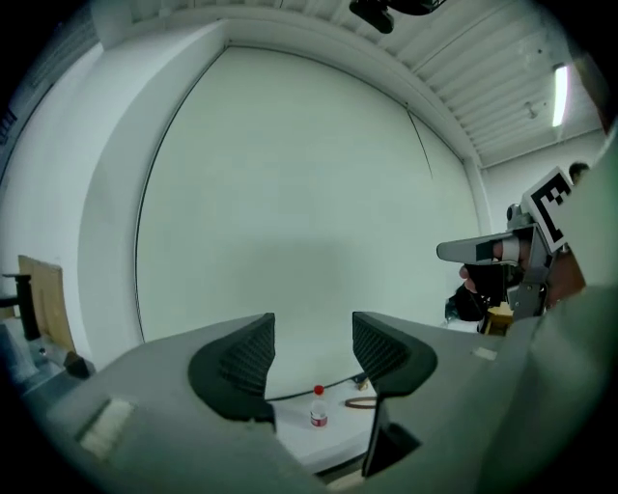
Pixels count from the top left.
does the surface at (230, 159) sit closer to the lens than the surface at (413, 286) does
Yes

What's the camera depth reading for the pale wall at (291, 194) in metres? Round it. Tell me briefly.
Somewhere near 0.50 m.

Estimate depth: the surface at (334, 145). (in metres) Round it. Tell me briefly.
It's 0.59 m away.

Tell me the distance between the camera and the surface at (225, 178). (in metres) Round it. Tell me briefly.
Maybe 0.43 m.

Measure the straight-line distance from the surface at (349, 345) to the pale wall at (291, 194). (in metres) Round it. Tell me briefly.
They're about 0.64 m apart.

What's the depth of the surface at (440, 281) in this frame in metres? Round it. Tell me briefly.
0.82 m, roughly.

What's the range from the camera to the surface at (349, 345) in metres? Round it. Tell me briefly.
About 0.52 m from the camera.

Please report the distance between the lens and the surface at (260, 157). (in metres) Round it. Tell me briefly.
Depth: 0.47 m.

